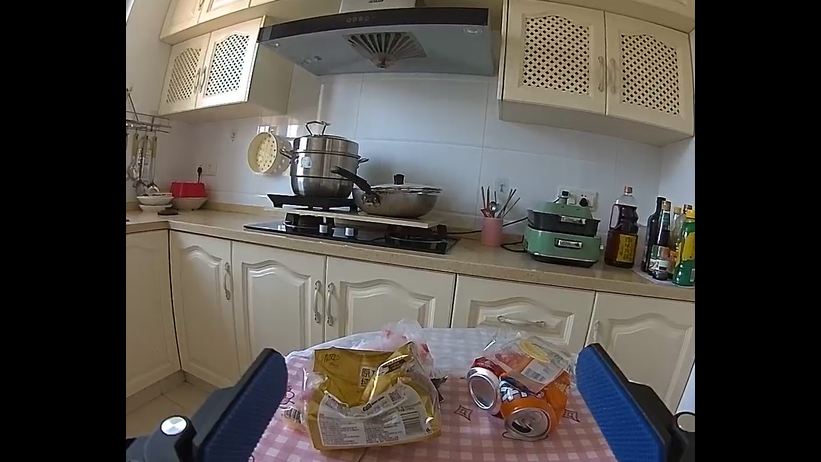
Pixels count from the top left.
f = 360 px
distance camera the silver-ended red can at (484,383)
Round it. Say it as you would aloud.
Sixteen inches
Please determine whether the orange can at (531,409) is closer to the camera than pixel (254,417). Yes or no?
No
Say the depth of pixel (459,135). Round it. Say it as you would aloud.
Sixty inches
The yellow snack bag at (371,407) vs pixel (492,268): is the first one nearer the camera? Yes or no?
Yes
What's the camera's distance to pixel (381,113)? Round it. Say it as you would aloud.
Sixty-four inches
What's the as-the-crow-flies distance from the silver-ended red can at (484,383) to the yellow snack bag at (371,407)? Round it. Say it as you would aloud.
Six inches
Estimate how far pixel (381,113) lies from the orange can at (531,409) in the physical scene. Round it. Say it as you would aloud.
Fifty-nine inches
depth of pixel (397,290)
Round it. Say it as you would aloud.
Forty-one inches
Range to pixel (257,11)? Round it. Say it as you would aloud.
Fifty-three inches
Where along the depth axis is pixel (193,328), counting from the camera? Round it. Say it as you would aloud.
Fifty-two inches
